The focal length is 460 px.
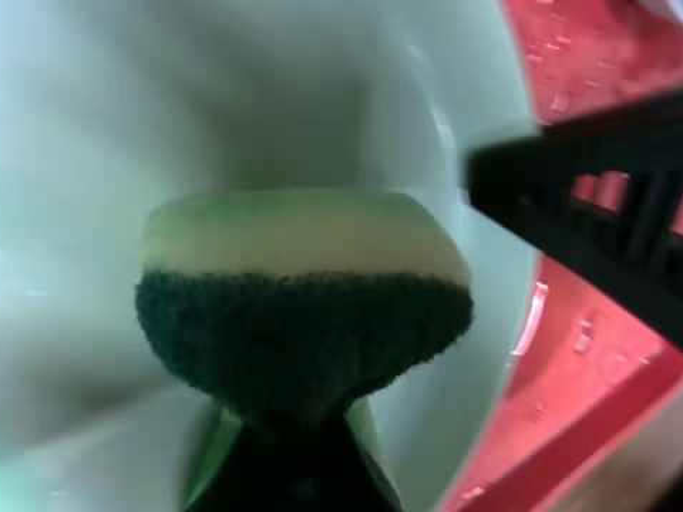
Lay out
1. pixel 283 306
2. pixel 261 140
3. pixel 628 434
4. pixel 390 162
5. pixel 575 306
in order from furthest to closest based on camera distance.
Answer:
pixel 628 434, pixel 575 306, pixel 390 162, pixel 261 140, pixel 283 306

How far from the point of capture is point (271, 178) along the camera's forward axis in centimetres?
9.6

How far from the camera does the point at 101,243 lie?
0.08m

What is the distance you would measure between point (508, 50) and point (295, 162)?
0.241 ft

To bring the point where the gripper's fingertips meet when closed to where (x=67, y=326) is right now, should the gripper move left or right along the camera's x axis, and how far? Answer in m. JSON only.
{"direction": "left", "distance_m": 0.041}

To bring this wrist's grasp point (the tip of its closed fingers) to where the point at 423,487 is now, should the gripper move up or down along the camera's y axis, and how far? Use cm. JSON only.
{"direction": "down", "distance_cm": 5.0}

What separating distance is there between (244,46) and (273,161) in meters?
0.02

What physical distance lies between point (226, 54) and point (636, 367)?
0.885 feet

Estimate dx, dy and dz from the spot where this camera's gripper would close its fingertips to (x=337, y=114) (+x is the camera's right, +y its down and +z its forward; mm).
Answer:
(9, -65, 6)

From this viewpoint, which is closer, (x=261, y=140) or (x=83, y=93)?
(x=83, y=93)

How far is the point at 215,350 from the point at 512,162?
82 mm

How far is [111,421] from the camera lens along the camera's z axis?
93 mm

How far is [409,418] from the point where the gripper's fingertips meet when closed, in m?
0.07

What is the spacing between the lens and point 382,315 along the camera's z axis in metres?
0.07

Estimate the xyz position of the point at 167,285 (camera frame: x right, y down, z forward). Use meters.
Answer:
(-0.026, 0.004, 0.066)

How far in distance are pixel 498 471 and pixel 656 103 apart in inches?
6.50

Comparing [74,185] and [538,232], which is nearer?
[74,185]

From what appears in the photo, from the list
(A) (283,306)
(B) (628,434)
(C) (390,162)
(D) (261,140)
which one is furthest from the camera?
(B) (628,434)

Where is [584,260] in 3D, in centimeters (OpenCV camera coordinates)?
(5.6, 0.1, 11.1)

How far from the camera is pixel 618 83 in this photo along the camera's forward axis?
16.9 centimetres

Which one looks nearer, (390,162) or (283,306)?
(283,306)

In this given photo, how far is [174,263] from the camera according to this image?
0.221 ft

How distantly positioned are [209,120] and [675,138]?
8.6 centimetres

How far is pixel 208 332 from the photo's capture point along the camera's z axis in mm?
66

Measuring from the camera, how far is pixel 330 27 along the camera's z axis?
0.307 ft

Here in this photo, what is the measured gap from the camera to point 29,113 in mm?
67

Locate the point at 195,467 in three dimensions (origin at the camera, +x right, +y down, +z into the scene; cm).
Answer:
(-3.5, 5.1, 10.9)
